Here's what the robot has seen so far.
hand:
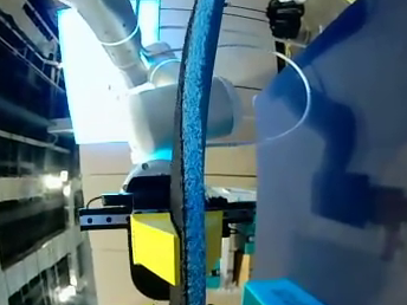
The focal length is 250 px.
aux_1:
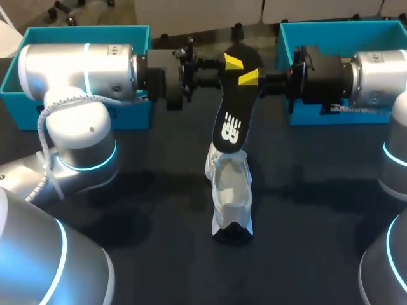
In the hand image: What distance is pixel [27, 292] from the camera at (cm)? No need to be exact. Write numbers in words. three hundred eighty-six centimetres
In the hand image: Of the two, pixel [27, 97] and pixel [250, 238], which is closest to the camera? pixel [250, 238]
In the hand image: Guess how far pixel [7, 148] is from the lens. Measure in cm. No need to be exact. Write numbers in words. four hundred two centimetres
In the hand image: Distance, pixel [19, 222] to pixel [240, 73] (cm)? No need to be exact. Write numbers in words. five hundred ten centimetres
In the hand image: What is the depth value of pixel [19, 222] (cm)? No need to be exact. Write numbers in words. four hundred fourteen centimetres
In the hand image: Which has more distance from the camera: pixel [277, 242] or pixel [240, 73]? pixel [240, 73]
